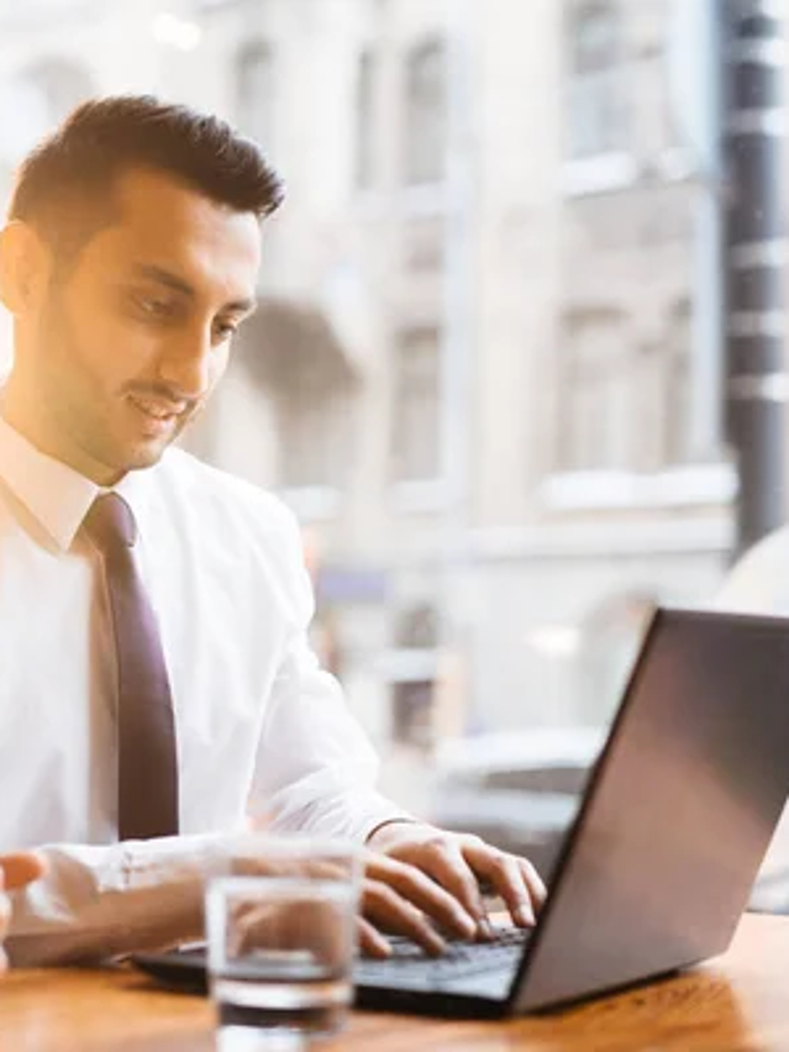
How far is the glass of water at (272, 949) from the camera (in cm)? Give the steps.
Edges: (296, 837), (296, 1039)
Physical size ≈ 10.7 cm
Apparent size = 1039 - 837 = 202 px
Focal length ≈ 1730 px
Depth = focal length × physical size / apparent size = 1730 × 10.7 / 202 = 91.6 cm
